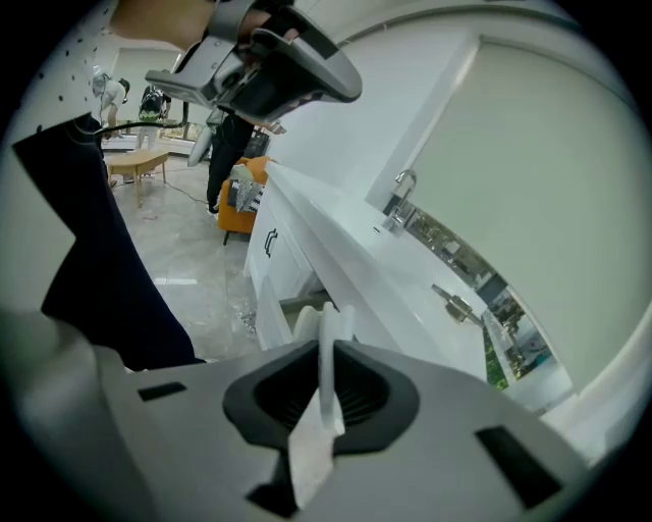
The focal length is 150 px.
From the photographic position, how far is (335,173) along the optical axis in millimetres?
1014

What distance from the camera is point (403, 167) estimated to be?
77.3 centimetres

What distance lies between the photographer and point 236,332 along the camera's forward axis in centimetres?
72.6

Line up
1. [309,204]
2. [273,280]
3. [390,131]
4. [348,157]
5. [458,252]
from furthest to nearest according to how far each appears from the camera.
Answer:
1. [348,157]
2. [458,252]
3. [390,131]
4. [273,280]
5. [309,204]

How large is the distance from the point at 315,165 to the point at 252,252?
93.4cm

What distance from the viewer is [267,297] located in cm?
30.1

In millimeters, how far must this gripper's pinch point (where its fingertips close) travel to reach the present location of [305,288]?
329

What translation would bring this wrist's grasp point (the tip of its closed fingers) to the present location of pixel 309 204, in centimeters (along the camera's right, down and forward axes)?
(-3.4, -19.1, 23.7)

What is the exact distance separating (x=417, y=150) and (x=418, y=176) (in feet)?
0.569

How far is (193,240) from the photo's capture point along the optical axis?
102.9 cm

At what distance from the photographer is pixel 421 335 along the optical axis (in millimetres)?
157

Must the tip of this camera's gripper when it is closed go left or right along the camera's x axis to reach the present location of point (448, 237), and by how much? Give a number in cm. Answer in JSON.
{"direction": "right", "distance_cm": 74.1}

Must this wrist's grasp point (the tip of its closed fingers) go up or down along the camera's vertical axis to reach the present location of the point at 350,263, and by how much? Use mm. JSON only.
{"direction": "up", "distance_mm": 53}

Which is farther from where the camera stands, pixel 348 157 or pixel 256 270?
pixel 348 157

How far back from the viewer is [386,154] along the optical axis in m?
0.702

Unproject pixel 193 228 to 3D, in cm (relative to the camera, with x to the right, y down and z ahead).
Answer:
(-120.7, -31.4, 111.2)

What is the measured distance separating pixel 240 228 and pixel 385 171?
1109 mm

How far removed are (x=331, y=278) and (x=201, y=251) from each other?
119.3 centimetres

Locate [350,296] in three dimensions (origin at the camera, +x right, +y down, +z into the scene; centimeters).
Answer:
(4.6, 6.3, 29.2)

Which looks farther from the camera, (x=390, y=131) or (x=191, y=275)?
(x=191, y=275)

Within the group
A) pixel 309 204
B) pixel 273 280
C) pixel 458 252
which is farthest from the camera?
pixel 458 252

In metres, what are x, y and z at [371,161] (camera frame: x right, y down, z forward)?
(0.258, -0.594, 0.780)

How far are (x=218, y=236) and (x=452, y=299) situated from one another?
5.241 feet

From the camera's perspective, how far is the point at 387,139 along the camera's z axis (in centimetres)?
68.9

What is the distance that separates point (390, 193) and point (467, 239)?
0.518 m

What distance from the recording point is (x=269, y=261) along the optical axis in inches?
25.13

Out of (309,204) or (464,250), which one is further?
(464,250)
